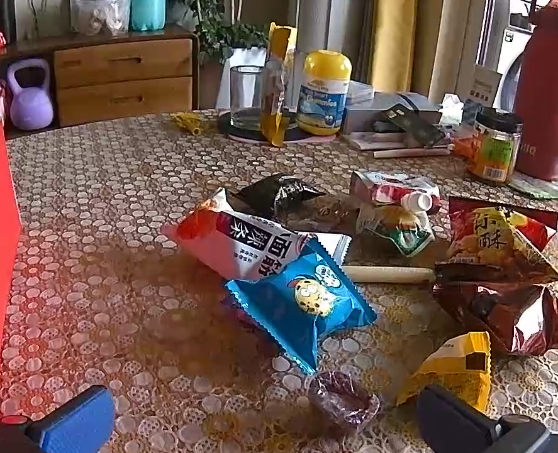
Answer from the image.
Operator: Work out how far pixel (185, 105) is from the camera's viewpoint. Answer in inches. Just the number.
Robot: 63.5
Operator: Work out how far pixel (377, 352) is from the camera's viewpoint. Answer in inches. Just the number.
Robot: 10.7
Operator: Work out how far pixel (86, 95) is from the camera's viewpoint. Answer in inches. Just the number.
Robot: 57.5
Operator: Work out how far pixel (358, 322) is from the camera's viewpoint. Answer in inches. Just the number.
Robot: 11.0
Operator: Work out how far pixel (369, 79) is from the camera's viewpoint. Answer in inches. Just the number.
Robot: 62.6
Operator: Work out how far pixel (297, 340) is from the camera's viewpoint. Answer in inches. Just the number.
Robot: 9.5
